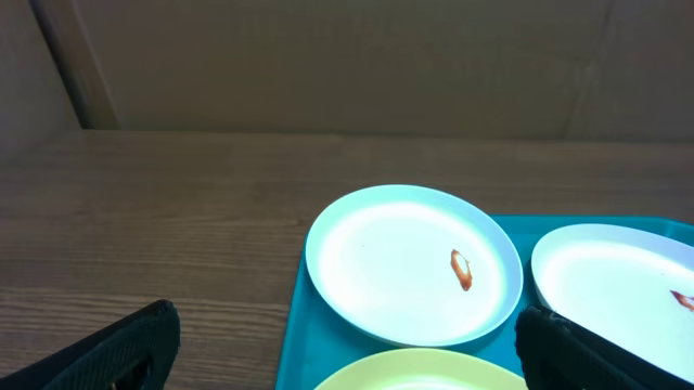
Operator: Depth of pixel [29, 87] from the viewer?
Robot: The picture puts pixel [29, 87] at a depth of 55.7 centimeters.
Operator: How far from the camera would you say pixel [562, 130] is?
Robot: Pixel [562, 130] has a depth from the camera of 58.8 centimeters.
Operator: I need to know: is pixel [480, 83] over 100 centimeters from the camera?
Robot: No
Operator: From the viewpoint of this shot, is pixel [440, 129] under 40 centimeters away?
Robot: No
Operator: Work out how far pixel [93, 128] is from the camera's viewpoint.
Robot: The distance between the camera and pixel [93, 128] comes out to 64.9 centimeters.
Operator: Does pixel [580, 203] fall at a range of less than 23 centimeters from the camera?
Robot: No
